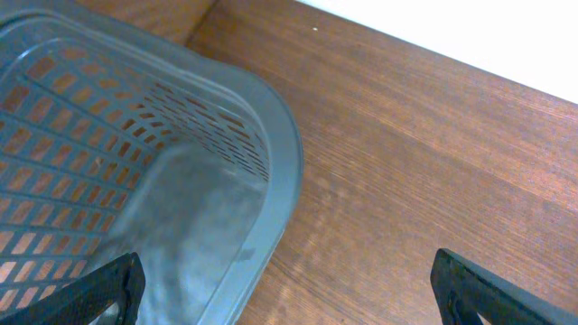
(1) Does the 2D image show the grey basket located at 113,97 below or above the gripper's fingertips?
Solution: above
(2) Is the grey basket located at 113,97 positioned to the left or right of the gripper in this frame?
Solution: left
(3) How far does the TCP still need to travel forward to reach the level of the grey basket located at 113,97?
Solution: 10.2in
